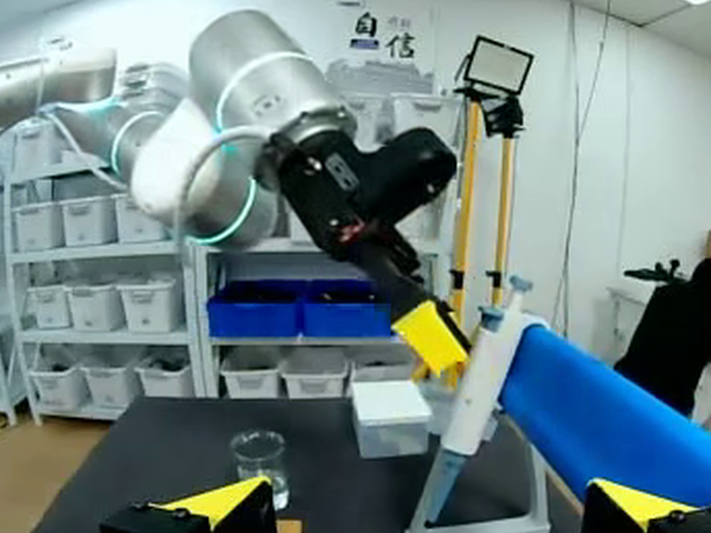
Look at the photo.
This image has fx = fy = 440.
[request] Am I right that the point at <466, 298> is closer to the camera than the point at <108, 306>, or not?
1: No
2: Yes
[reply] 1
[request] What's the depth of the point at <596, 193> in this frame?
1: 127 cm
2: 464 cm
3: 886 cm
4: 243 cm
[reply] 4
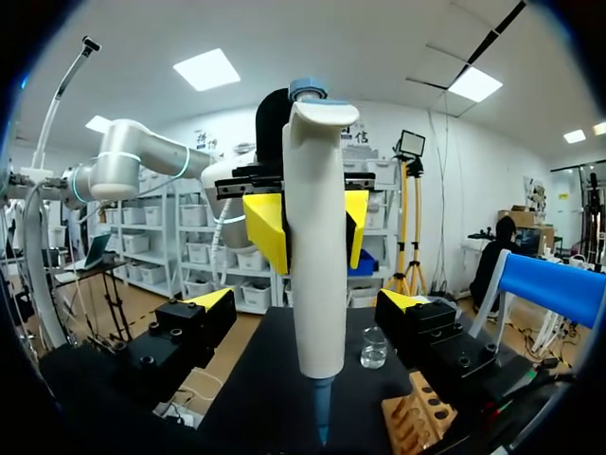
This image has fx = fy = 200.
[request] Am I right that the point at <194, 188> is closer to the camera than the point at <318, 206>, or not?
1: Yes
2: No
[reply] 2
[request] What's the depth of the point at <400, 125> in this frame?
1: 222 cm
2: 343 cm
[reply] 1
